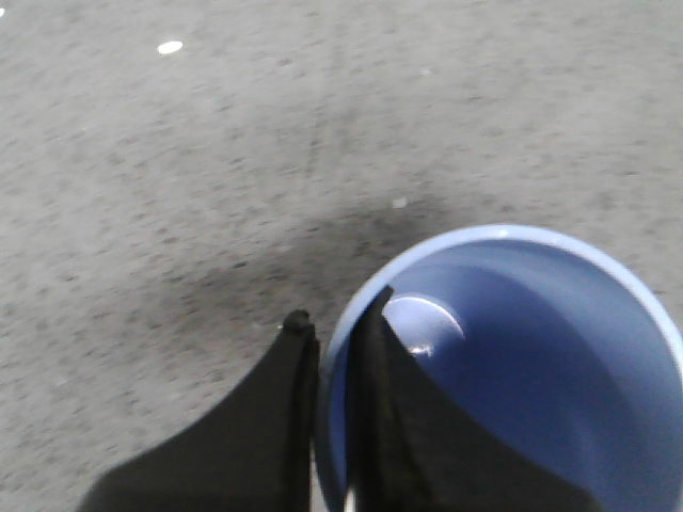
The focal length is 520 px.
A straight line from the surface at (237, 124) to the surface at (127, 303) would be 8.5 cm long.
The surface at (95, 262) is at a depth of 21.0 cm.
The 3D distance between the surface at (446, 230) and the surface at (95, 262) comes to 14.3 cm.
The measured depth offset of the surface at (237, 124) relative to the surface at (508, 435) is 6.8 cm.
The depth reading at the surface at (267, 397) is 7.9 cm.
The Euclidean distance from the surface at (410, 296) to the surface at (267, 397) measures 11.6 cm.
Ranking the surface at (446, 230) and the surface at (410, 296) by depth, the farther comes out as the surface at (446, 230).
